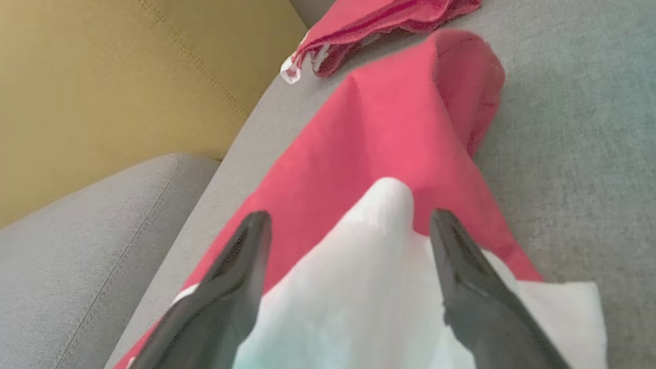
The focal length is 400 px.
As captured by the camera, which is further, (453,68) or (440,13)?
(440,13)

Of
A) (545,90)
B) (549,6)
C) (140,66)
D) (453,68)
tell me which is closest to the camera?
(453,68)

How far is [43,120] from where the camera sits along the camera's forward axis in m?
0.714

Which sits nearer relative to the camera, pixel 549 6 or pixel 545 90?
pixel 545 90

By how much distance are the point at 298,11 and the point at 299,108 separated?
0.507 m

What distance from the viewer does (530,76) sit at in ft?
0.624

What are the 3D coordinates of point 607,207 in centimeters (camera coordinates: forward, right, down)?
(12.4, 9.1, 0.7)

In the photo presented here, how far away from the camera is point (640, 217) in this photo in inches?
4.56

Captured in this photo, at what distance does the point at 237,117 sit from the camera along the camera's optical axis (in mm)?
596

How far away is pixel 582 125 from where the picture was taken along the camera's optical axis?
0.501 ft

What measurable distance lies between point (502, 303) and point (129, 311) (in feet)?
1.434

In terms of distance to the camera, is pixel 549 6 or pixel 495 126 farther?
pixel 549 6

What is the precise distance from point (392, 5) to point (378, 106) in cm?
16.2

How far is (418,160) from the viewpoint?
122mm

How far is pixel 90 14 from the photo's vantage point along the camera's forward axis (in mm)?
514

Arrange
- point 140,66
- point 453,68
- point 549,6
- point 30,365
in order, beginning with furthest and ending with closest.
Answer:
point 140,66 > point 30,365 > point 549,6 > point 453,68

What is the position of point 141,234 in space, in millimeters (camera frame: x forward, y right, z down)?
(469, -216, 58)

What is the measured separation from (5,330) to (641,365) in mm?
529

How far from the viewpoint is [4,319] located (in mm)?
427

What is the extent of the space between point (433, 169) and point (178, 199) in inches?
17.99

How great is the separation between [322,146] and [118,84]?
0.562 meters

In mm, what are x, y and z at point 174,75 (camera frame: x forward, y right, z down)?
(554, -209, -149)

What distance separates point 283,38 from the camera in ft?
2.196
